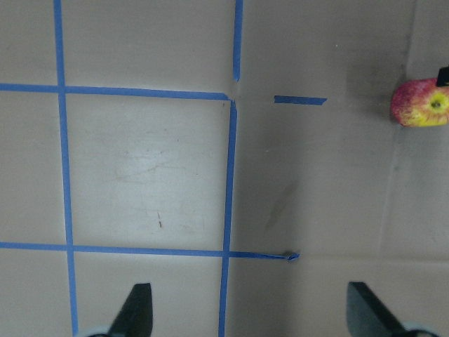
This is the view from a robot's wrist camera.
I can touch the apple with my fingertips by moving 22.8cm to the right, 11.4cm up and 25.5cm forward.
